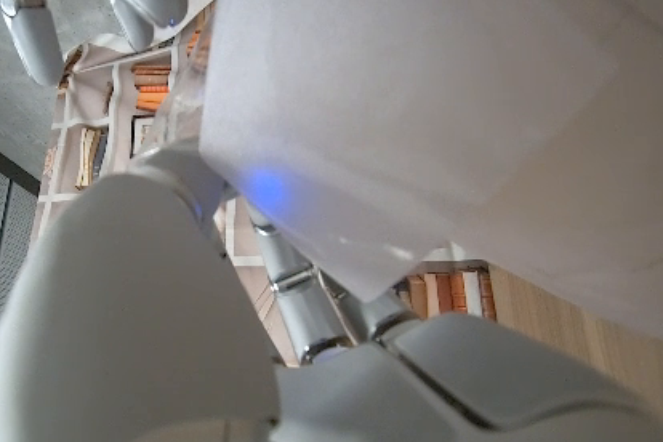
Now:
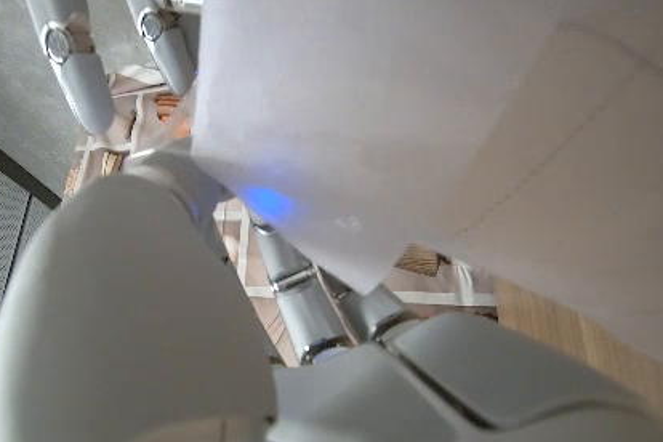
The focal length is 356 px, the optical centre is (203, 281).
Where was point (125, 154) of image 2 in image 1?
[104, 130]
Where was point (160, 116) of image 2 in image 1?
[138, 86]
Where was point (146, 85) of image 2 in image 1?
[122, 55]
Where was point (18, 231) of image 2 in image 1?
[0, 221]
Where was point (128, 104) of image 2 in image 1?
[104, 76]
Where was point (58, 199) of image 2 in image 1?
[37, 182]
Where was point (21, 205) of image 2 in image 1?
[1, 194]
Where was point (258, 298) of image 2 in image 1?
[248, 268]
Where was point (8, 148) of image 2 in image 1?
out of view
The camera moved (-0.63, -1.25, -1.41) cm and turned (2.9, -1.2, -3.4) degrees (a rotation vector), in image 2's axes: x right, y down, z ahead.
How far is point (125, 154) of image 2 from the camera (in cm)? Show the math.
Match in image 1: (104, 130)
Lens distortion: small, but non-square pixels can throw off triangulation
Depth ~ 90.1 cm
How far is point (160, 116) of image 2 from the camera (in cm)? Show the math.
Match in image 1: (138, 86)
Lens distortion: small, but non-square pixels can throw off triangulation
Depth ~ 90.8 cm
